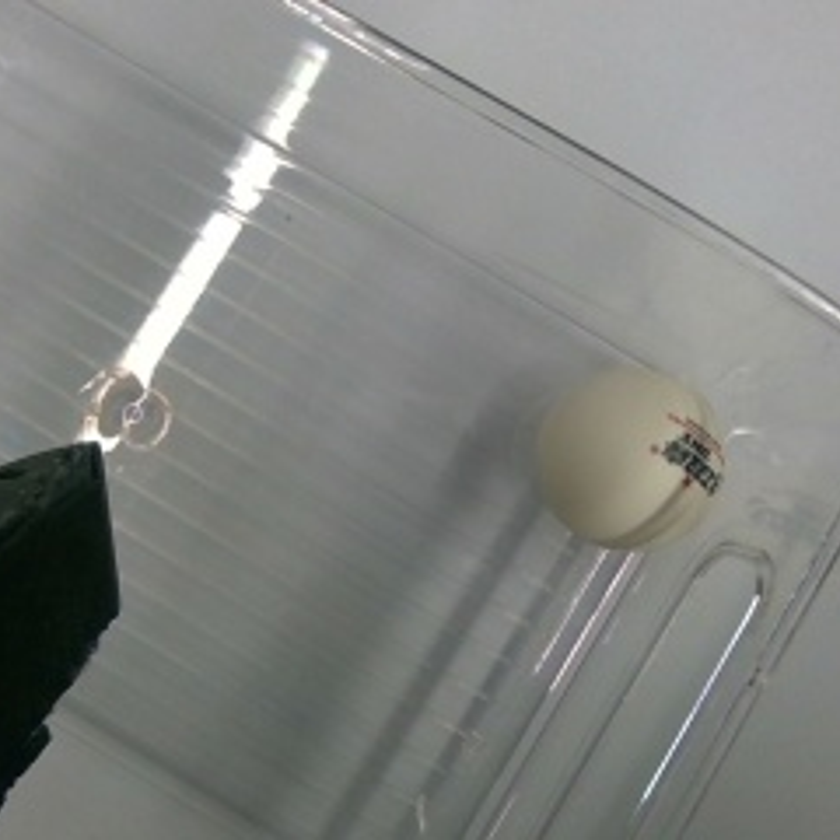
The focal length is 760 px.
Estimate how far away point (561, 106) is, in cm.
20.0
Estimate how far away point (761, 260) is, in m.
0.20
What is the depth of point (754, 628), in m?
0.20
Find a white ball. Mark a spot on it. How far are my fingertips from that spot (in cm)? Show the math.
Where the fingertips would meet: at (481, 470), depth ≈ 11.4 cm
White ball: at (628, 460), depth ≈ 15.4 cm
Ahead = object depth − fingertip depth = 15.4 − 11.4 = 4.0 cm
Right of the fingertips ≈ 3.3 cm
Down from the fingertips ≈ 0.1 cm
Total distance = √(ahead² + right² + down²) = √(4.0² + 3.3² + 0.1²) = 5.2 cm
